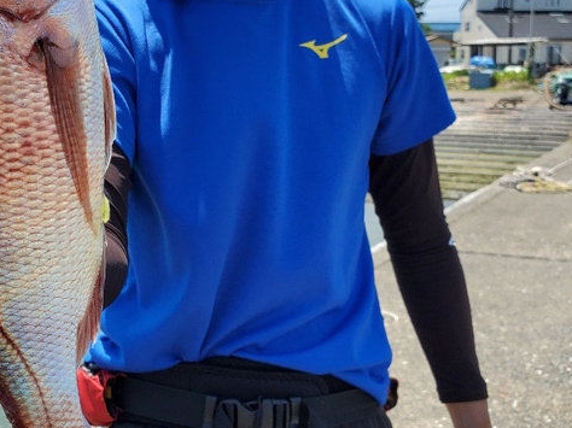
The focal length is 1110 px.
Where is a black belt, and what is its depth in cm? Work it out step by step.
Location: (208, 406)
Endpoints: (111, 402), (367, 399)
Span in pixels = √((367 - 111)² + (402 - 399)²) = 256 px
Physical span ≈ 29.9 cm
Depth = focal length × physical span / span in pixels = 1110 × 29.9 / 256 = 129.6 cm
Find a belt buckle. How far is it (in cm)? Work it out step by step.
Location: (263, 417)
Endpoints: (219, 406), (298, 420)
Span in pixels = √((298 - 219)² + (420 - 406)²) = 80 px
Physical span ≈ 9.4 cm
Depth = focal length × physical span / span in pixels = 1110 × 9.4 / 80 = 130.4 cm
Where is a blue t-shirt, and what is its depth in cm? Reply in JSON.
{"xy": [261, 165], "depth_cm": 131.4}
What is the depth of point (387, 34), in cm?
142.6
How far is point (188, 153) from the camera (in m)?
1.289
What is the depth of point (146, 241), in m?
1.331
